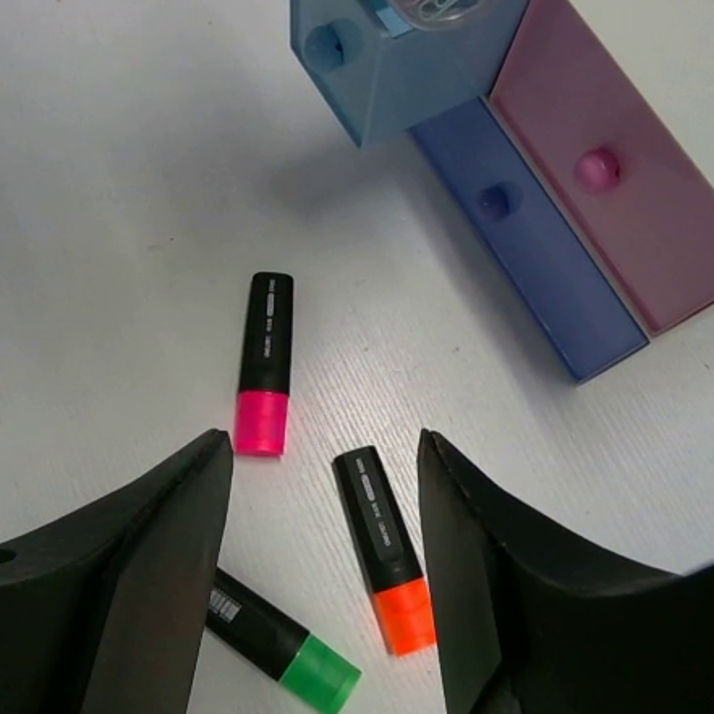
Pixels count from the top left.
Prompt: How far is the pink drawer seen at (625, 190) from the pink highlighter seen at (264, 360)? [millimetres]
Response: approximately 194 millimetres

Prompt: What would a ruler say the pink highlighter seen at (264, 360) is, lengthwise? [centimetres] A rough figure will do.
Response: approximately 11 centimetres

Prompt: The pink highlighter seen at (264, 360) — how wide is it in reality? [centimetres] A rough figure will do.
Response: approximately 3 centimetres

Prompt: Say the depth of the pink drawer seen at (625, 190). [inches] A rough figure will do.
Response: approximately 11 inches

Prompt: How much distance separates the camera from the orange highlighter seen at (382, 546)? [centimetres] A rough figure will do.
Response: approximately 32 centimetres

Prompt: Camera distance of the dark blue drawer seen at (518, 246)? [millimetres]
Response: approximately 364 millimetres

